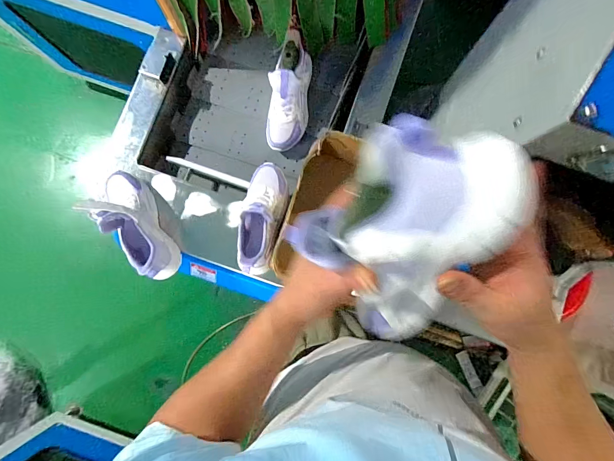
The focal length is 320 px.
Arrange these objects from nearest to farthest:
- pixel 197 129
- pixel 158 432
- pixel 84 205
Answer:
1. pixel 158 432
2. pixel 84 205
3. pixel 197 129

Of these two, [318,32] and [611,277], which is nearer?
[318,32]

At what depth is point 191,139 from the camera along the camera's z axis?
83.6 cm

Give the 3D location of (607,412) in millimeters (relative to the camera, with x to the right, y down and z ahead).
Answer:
(800, 483, 859)

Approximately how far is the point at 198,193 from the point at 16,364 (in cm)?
136.4

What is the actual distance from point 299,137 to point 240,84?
214 millimetres

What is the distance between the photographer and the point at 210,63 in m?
0.823

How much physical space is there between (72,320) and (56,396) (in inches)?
13.55

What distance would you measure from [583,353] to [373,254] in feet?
4.110

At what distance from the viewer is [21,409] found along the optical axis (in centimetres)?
137.8

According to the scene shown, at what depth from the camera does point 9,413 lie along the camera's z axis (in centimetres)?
134.8

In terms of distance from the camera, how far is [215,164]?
2.750 feet

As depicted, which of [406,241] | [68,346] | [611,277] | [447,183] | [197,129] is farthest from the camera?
[68,346]

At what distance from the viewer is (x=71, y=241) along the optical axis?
5.955 feet

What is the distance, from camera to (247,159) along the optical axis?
83.6 cm

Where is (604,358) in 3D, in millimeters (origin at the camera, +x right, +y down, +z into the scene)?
(957, 413, 1040)

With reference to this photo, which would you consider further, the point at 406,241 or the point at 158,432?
the point at 158,432

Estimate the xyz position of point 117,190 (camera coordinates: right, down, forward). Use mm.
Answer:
(-405, -86, 689)

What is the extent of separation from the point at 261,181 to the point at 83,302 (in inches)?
60.10

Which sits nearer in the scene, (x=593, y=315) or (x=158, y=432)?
(x=158, y=432)

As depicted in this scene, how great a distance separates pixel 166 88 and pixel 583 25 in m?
0.793

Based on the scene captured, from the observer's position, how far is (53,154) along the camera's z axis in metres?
1.490

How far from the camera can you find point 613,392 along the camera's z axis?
843 millimetres
